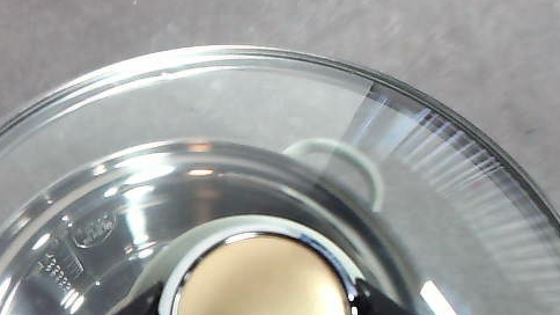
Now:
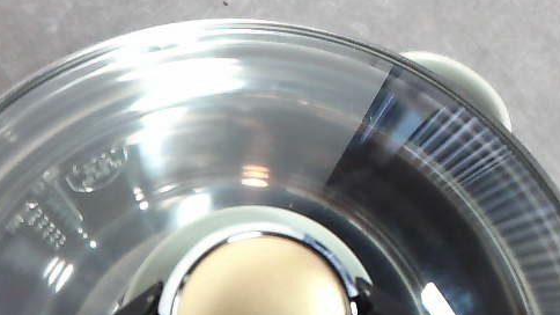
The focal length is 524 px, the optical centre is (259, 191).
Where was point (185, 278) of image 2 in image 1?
moved
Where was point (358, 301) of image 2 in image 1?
on the gripper
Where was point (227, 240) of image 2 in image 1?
moved
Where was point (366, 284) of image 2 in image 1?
on the gripper
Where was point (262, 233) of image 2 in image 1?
moved
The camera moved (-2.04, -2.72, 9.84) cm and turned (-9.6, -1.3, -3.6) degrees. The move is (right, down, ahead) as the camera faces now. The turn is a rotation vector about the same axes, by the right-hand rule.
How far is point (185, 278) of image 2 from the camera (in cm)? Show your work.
Match in image 1: it moved, so can't triangulate
Depth by eye: about 11.1 cm
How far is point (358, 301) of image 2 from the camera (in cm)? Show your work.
Match in image 1: it moves with the camera, so can't triangulate
Depth by eye: about 12.1 cm
